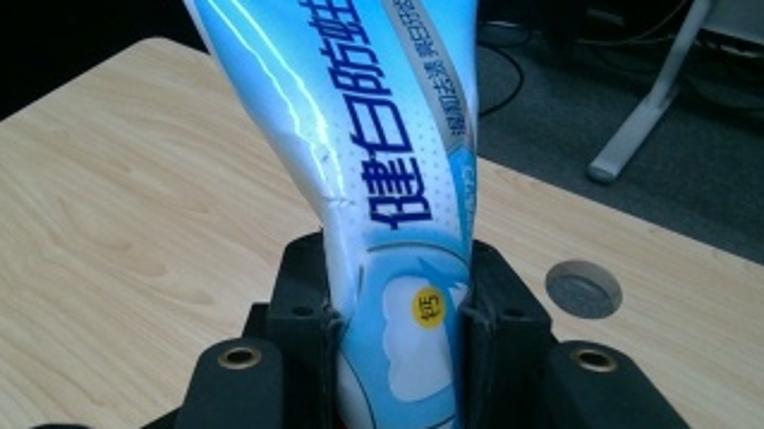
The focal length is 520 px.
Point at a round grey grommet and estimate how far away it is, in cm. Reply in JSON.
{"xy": [583, 291], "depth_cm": 35.3}
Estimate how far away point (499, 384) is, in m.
0.081
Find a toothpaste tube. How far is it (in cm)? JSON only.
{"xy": [401, 245], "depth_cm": 8.6}
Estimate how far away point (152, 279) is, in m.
0.380
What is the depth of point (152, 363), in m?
0.336
